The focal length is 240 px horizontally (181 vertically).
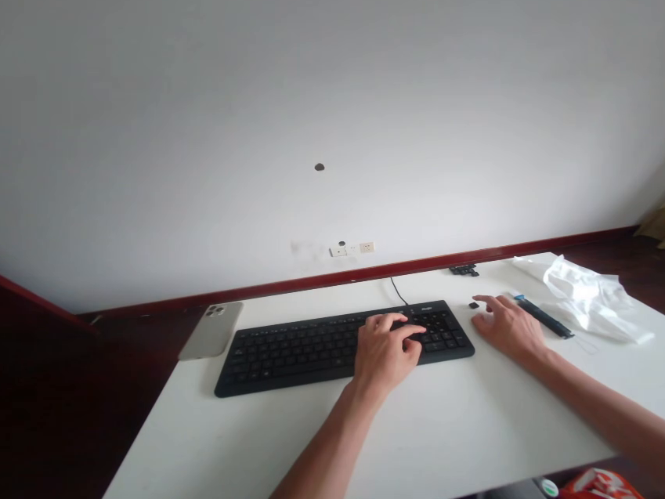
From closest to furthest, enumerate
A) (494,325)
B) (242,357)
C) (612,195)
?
1. (494,325)
2. (242,357)
3. (612,195)

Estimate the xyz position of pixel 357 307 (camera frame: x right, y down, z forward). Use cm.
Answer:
(5.6, 16.9, 53.0)

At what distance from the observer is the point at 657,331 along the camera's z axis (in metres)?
0.314

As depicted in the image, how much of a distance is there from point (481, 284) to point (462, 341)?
0.664ft

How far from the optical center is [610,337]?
12.82 inches

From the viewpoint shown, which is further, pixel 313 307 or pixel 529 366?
pixel 313 307

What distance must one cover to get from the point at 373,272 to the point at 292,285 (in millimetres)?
545

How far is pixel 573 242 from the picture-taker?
5.214 ft

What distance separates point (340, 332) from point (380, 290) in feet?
0.542

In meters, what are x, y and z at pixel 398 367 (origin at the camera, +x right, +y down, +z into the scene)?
(0.093, 0.221, 0.324)

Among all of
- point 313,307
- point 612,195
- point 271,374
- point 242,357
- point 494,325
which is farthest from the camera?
point 612,195

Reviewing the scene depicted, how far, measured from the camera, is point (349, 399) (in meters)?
0.309

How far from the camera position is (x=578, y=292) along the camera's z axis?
0.417 meters

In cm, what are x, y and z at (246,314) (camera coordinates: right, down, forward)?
(-19.2, 19.6, 59.1)

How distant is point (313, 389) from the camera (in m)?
0.371

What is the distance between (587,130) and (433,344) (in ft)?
5.210

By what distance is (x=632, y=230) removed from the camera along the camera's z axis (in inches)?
59.63

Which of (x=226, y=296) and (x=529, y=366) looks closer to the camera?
(x=529, y=366)

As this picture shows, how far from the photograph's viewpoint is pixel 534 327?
34.3cm

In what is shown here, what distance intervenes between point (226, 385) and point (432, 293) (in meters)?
0.434

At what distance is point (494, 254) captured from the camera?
174.4cm

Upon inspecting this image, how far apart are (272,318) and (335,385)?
0.256m

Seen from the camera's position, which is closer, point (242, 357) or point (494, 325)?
point (494, 325)
